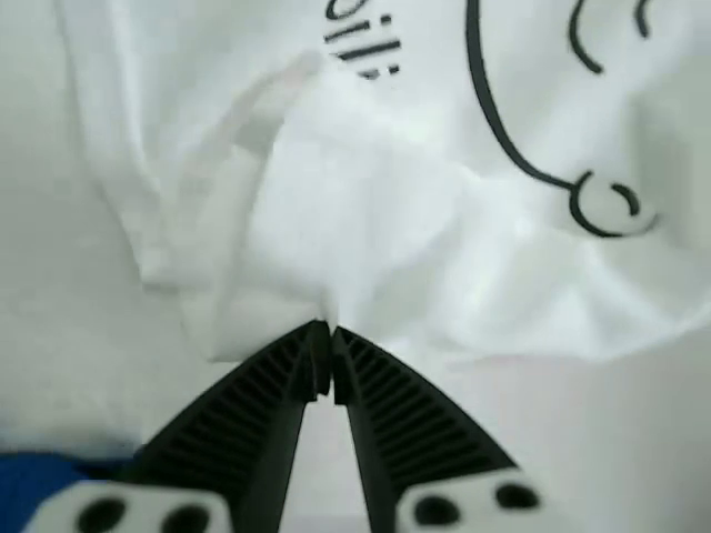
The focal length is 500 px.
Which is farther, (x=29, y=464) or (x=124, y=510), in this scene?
(x=29, y=464)

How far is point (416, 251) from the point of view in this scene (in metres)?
0.15

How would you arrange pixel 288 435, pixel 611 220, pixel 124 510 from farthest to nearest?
pixel 611 220 → pixel 288 435 → pixel 124 510

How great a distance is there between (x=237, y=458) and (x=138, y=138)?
90 millimetres

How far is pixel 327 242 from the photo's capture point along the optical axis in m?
0.15

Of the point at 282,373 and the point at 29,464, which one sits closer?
the point at 282,373

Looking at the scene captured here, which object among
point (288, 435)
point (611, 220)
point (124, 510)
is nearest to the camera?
point (124, 510)

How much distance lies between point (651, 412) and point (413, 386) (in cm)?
11.7

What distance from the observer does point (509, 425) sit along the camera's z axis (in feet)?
0.60

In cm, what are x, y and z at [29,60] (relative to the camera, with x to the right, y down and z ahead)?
(-7.5, -4.8, 12.1)

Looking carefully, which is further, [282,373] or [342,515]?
[342,515]

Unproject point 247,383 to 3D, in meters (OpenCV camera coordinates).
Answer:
(-0.022, 0.028, 0.117)

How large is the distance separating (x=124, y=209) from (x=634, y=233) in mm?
155

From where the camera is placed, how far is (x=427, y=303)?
162mm

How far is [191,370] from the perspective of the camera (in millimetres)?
166

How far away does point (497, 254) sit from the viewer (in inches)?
6.35

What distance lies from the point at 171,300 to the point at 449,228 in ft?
0.29

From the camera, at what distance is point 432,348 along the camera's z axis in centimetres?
17.2

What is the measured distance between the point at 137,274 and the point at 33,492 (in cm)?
8.5

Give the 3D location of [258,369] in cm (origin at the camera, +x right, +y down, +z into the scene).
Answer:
(-2.1, 2.6, 12.1)

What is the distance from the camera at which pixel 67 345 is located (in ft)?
0.53

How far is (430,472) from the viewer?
0.09m

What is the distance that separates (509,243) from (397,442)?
85mm
